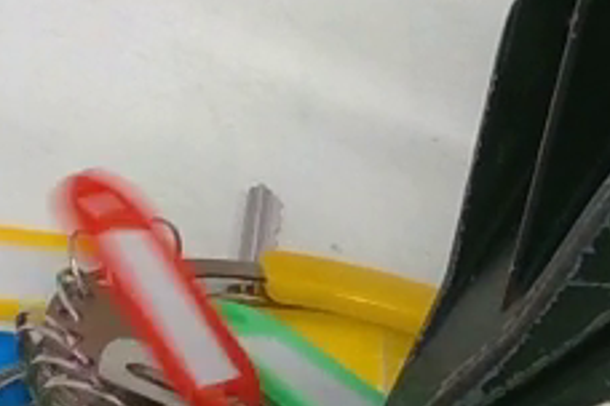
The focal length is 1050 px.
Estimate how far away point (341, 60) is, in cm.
27.8
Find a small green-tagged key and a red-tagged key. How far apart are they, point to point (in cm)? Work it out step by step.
Small green-tagged key: pixel (311, 385), depth: about 18.6 cm
Red-tagged key: pixel (151, 284), depth: about 17.8 cm
Offset across the image: about 3.2 cm
Depth offset = 18.6 - 17.8 = 0.8 cm
Straight-line distance = sqrt(offset across the image^2 + depth offset^2) = sqrt(3.2^2 + 0.8^2) = 3.3 cm
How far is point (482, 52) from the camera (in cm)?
29.3
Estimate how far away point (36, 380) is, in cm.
19.1
